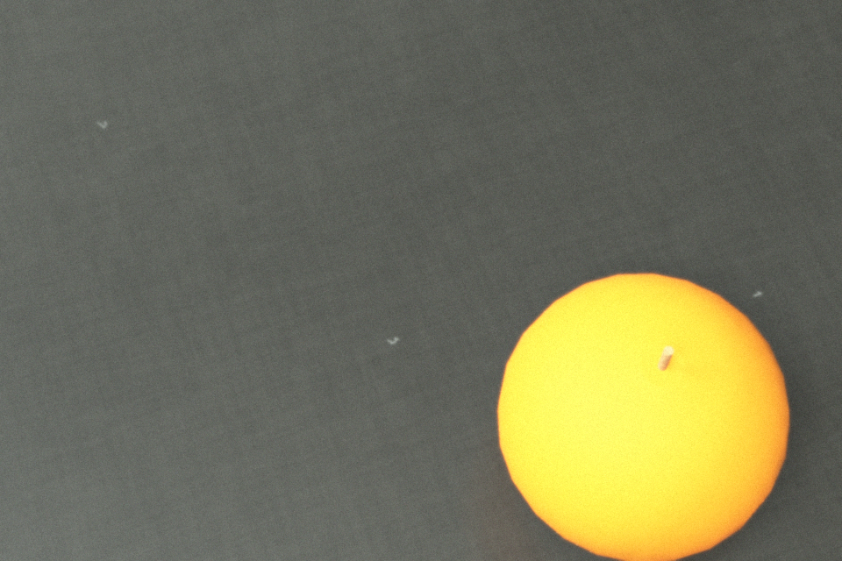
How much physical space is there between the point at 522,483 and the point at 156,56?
20.4 centimetres

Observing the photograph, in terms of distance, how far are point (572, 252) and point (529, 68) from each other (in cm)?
7.0

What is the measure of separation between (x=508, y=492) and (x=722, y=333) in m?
0.089

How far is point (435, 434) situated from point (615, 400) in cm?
8.6

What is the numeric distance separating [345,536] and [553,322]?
0.305 ft

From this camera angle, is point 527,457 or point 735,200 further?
point 735,200

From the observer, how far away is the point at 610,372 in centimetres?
39.2

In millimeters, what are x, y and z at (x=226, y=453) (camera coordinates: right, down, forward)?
(-58, 52, 457)

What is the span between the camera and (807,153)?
505 mm

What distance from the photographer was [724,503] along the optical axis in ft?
1.296

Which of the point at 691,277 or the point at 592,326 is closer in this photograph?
the point at 592,326

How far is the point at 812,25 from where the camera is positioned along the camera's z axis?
20.75 inches

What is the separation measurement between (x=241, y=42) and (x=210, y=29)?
12mm

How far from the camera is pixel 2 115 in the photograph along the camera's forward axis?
1.663ft

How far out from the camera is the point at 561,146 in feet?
1.656

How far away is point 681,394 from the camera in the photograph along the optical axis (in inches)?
15.31

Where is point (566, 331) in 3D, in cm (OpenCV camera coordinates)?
(3.8, 1.4, 40.4)

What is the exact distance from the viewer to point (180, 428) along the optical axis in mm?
460

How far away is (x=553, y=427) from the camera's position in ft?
1.300

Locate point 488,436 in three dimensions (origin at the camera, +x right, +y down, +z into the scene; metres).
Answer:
(0.020, 0.047, 0.460)
